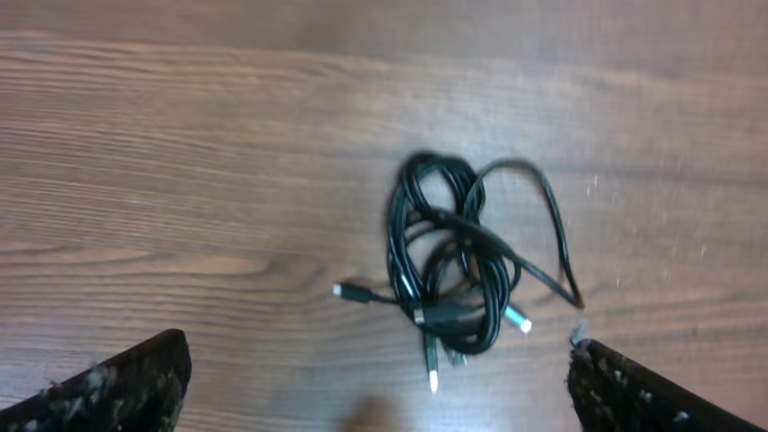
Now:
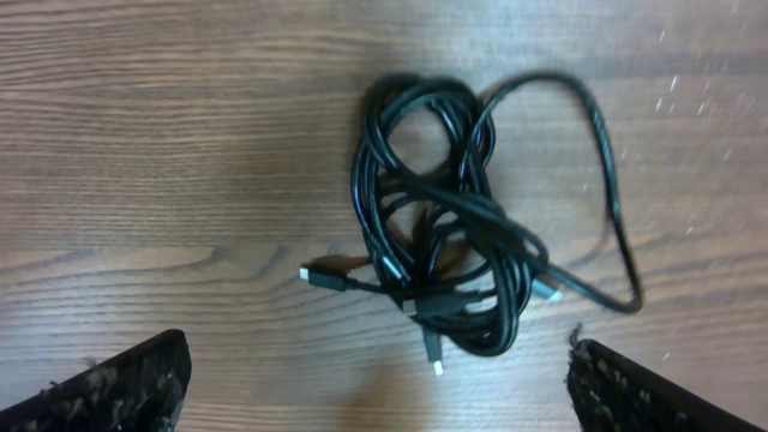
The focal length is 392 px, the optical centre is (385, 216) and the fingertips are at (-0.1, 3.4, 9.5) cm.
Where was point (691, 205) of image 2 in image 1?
[616, 263]
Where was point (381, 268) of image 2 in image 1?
[398, 284]
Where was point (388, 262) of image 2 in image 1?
[404, 279]
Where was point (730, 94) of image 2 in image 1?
[630, 190]
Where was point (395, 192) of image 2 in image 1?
[418, 223]
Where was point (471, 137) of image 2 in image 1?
[469, 193]
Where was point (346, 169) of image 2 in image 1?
[380, 212]
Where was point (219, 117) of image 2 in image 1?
[298, 166]
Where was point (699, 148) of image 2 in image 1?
[616, 223]
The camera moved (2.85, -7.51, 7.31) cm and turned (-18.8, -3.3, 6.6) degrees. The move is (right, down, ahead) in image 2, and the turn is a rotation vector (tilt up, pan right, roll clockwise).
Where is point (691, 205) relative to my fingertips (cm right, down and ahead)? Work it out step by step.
Same point in image 1: (616, 263)
Lens distortion: small
Corrected for the turn = (616, 263) rotated by (18.8, 3.3, -6.6) degrees = (651, 102)
Parallax in y = 102 − 205 = -103 px
Pixels from centre = 102 − 216 = -114 px
Depth = (focal length × move down − pixels from centre × move ahead) ÷ parallax = (392 × (-7.51) − (-114) × 7.31) ÷ (-103) = (-2943.92 − (-833.34)) ÷ (-103) = -2110.58 ÷ (-103) = 20.5 cm
Right of the camera ≈ 16.3 cm
Down from the camera ≈ -0.6 cm
Offset = (right, down, depth) − fingertips = (16.3, -0.6, 20.5) − (-0.1, 3.4, 9.5) = (16.4, -4.0, 11.0) cm
Is that point where the fingertips would close? no
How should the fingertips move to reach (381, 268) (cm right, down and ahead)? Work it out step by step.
Same point in image 1: (398, 284)
Lens distortion: small
Corrected for the turn = (398, 284) rotated by (18.8, 3.3, -6.6) degrees = (421, 151)
Parallax in y = 151 − 268 = -117 px
Pixels from centre = 151 − 216 = -65 px
Depth = (focal length × move down − pixels from centre × move ahead) ÷ parallax = (392 × (-7.51) − (-65) × 7.31) ÷ (-117) = (-2943.92 − (-475.15)) ÷ (-117) = -2468.77 ÷ (-117) = 21.1 cm
Right of the camera = (x − centre x) × depth ÷ focal length = (381 − 385) × 21.1 ÷ 392 = -0.2 cm
Down from the camera = (y − centre y) × depth ÷ focal length = (268 − 216) × 21.1 ÷ 392 = 2.8 cm
Offset = (right, down, depth) − fingertips = (-0.2, 2.8, 21.1) − (-0.1, 3.4, 9.5) = (-0.1, -0.6, 11.6) cm
Is that point where the fingertips would close? no
